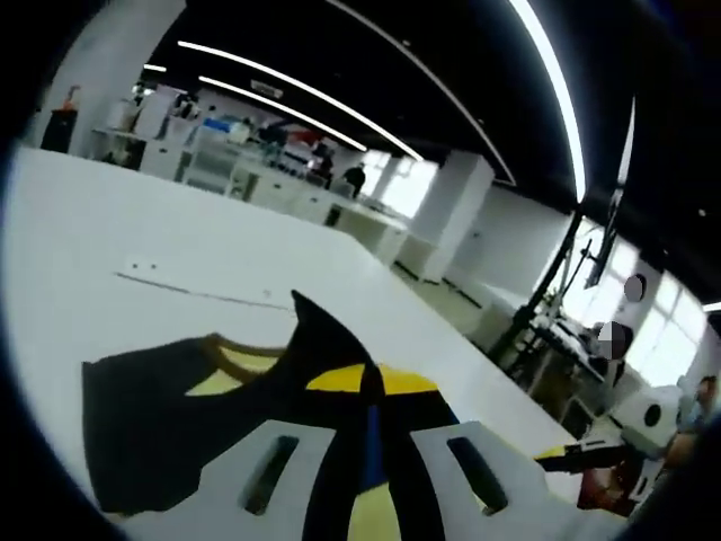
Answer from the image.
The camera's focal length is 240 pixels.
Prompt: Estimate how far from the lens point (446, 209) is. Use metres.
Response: 4.20

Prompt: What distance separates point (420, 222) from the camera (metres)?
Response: 4.58

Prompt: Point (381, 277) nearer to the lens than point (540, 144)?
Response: yes

